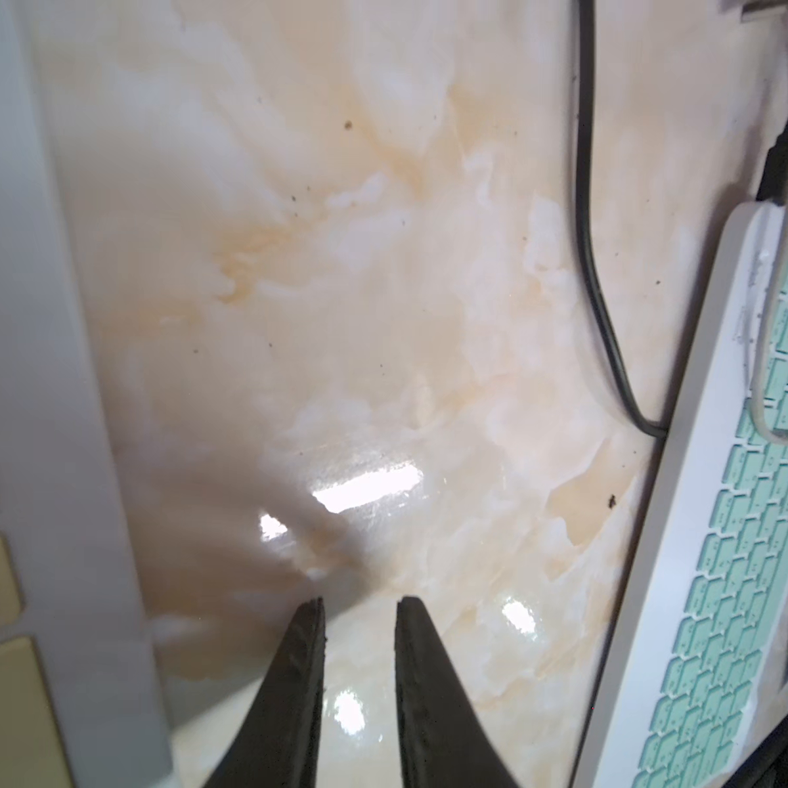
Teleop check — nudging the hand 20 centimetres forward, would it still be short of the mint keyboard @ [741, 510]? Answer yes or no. no
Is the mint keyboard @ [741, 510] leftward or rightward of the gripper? Pretty sure it's right.
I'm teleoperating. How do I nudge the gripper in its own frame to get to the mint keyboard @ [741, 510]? Go 15.5 centimetres right, 3.6 centimetres down and 7.2 centimetres forward.
